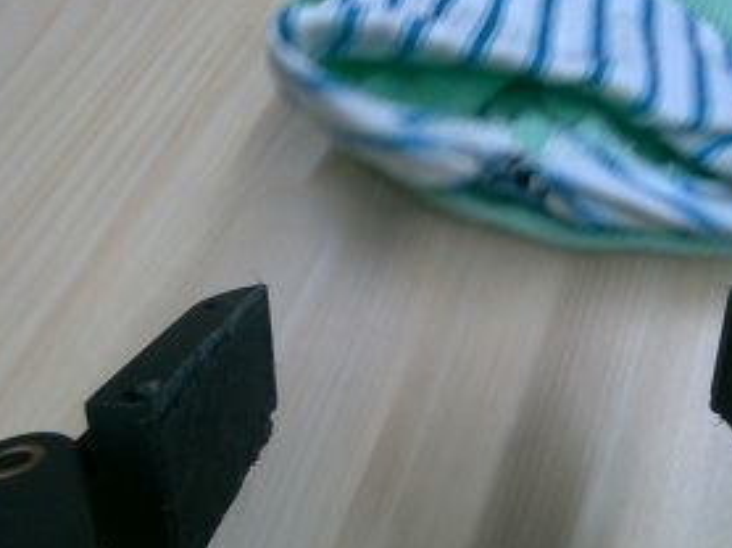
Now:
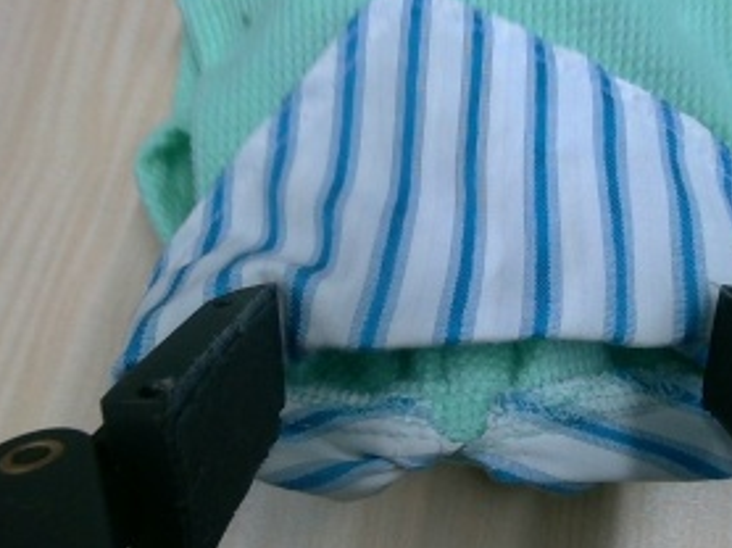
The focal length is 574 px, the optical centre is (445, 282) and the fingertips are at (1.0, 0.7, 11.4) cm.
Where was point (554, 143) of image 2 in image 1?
[610, 7]
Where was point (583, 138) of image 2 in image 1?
[630, 9]
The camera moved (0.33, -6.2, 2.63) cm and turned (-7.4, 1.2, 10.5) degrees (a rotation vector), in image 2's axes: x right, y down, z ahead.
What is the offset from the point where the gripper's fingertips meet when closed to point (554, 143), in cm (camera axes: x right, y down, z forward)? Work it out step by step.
Match in image 1: (610, 7)
Lens distortion: small
Corrected for the turn = (610, 7) rotated by (7.4, -1.2, -10.5) degrees = (546, -116)
Disparity in y = -116 - 143 = -259 px
Pixels from centre = -116 - 282 = -398 px
Depth = (focal length * move down - pixels from centre * move ahead) / disparity = (574 * (-6.2) - (-398) * 2.63) / (-259) = (-3558.8 - (-1046.74)) / (-259) = -2512.06 / (-259) = 9.7 cm
Right of the camera = (x - centre x) * depth / focal length = (554 - 445) * 9.7 / 574 = 1.8 cm
Down from the camera = (y - centre y) * depth / focal length = (143 - 282) * 9.7 / 574 = -2.3 cm
Offset = (right, down, depth) - fingertips = (1.8, -2.3, 9.7) - (1.0, 0.7, 11.4) = (0.8, -3.0, -1.7) cm
Between the fingers? no
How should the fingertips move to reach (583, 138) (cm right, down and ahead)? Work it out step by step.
Match in image 1: (630, 9)
Lens distortion: small
Corrected for the turn = (630, 9) rotated by (7.4, -1.2, -10.5) degrees = (567, -117)
Disparity in y = -117 - 138 = -255 px
Pixels from centre = -117 - 282 = -399 px
Depth = (focal length * move down - pixels from centre * move ahead) / disparity = (574 * (-6.2) - (-399) * 2.63) / (-255) = (-3558.8 - (-1049.37)) / (-255) = -2509.43 / (-255) = 9.8 cm
Right of the camera = (x - centre x) * depth / focal length = (583 - 445) * 9.8 / 574 = 2.4 cm
Down from the camera = (y - centre y) * depth / focal length = (138 - 282) * 9.8 / 574 = -2.5 cm
Offset = (right, down, depth) - fingertips = (2.4, -2.5, 9.8) - (1.0, 0.7, 11.4) = (1.4, -3.2, -1.6) cm
Between the fingers? no
